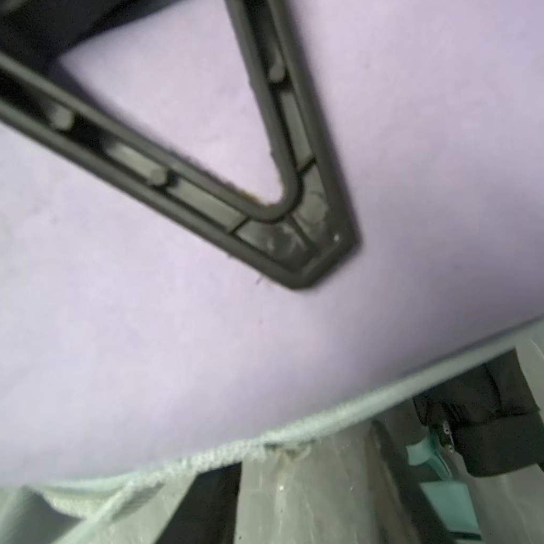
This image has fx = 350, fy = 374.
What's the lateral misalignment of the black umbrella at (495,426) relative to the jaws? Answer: Right: 109 mm
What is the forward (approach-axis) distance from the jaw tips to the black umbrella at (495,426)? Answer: Roughly 70 mm
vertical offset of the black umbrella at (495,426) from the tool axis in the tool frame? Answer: Down: 85 mm
